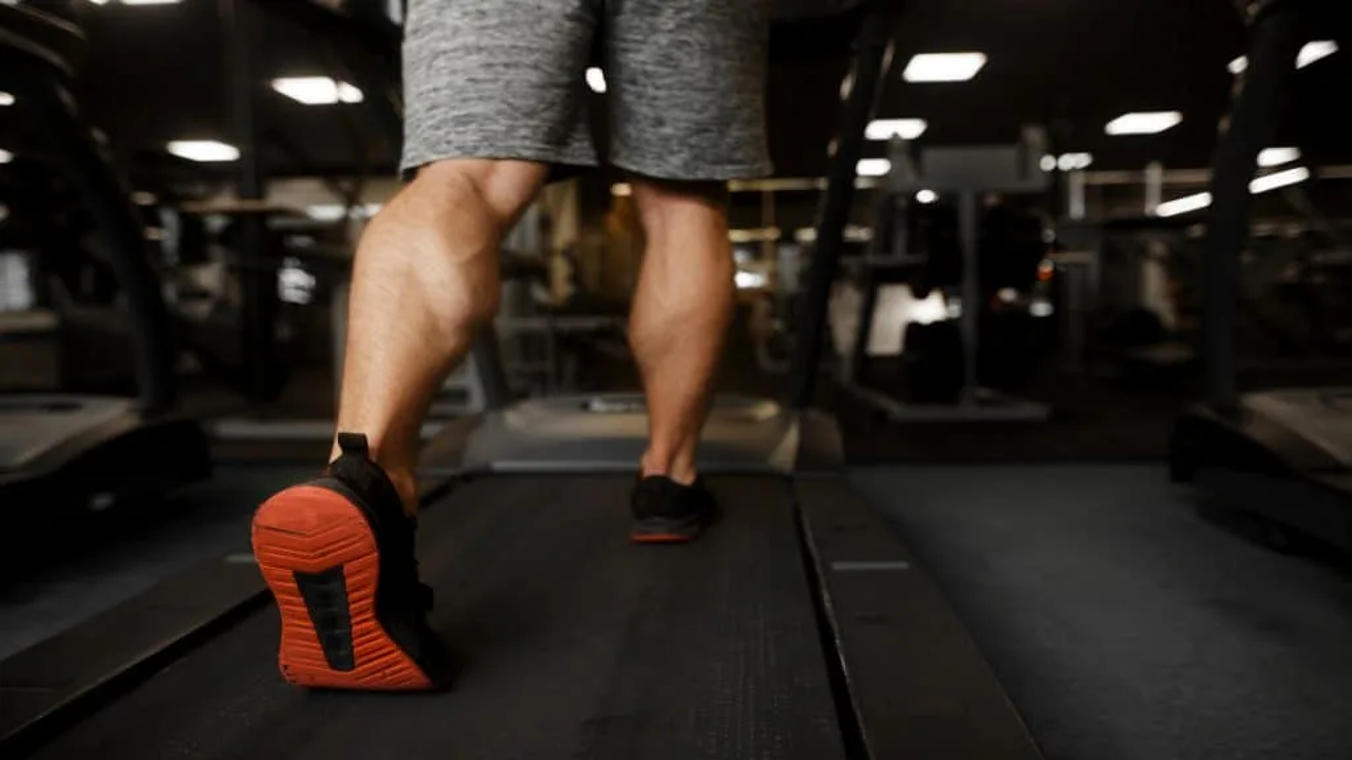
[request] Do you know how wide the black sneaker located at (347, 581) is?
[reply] 0.12 m
